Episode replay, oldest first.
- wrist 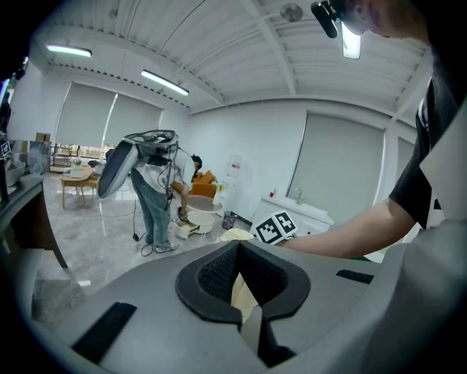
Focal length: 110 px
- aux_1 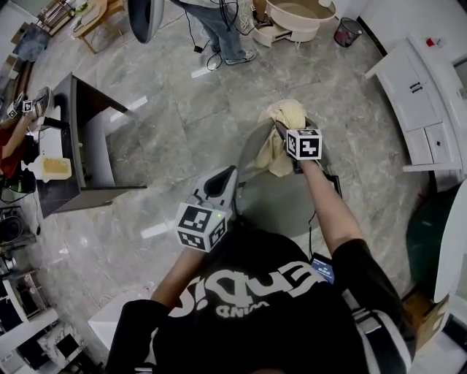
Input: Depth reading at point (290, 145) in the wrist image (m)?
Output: It's about 1.84 meters away.
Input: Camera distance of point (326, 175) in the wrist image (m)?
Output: It's about 1.56 meters away.
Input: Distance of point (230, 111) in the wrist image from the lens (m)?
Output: It's 2.66 meters away.
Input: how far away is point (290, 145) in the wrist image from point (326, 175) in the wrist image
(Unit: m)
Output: Somewhere around 0.82 meters.
